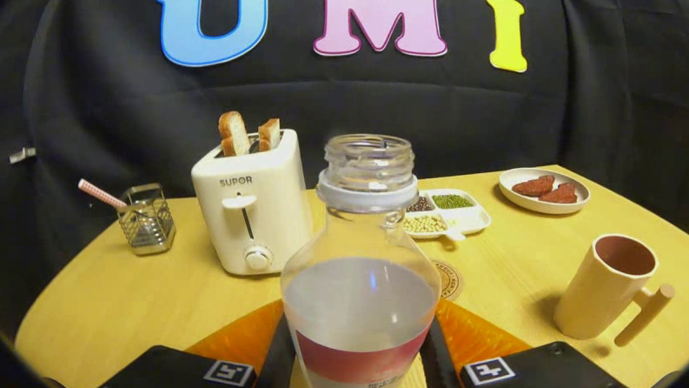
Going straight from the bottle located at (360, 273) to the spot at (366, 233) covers 1.6 centimeters.
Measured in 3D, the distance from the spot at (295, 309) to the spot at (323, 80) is 60.2 centimeters.
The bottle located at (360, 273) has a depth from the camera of 9.2 centimeters.
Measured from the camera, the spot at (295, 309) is 9.5 centimeters away.
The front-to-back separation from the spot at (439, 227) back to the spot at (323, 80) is 19.4 centimeters.
